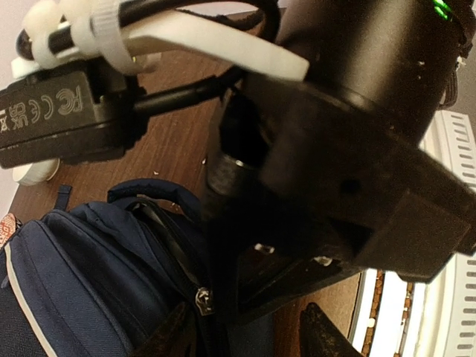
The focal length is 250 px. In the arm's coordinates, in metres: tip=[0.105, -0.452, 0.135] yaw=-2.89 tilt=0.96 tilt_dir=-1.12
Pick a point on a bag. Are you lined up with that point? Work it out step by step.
Bag: at (106, 279)
Spot straight below the gripper: (251, 315)
Gap right in the picture ≈ -0.097 m
Gap up in the picture ≈ 0.015 m
Picture right, in the arm's axes = (cos(yaw), sin(yaw)) = (cos(-2.89), sin(-2.89)) = (-0.969, -0.249)
Picture up, in the arm's axes = (-sin(yaw), cos(yaw)) = (0.249, -0.969)
Move = gap right * picture right + gap up * picture up = -0.097 * (-0.969, -0.249) + 0.015 * (0.249, -0.969) = (0.098, 0.010) m
New position = tip + move = (0.105, -0.452) + (0.098, 0.010) = (0.203, -0.442) m
Distance to move = sqrt(0.098^2 + 0.010^2) = 0.099 m
Lined up (within 0.02 m)? 0.099 >= 0.02, so no
